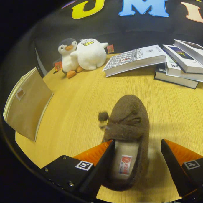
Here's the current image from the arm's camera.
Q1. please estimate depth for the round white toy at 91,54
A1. about 39.4 centimetres

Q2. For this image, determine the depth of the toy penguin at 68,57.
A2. about 41.7 centimetres

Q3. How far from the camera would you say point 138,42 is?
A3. about 51.9 centimetres

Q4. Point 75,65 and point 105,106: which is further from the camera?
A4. point 75,65

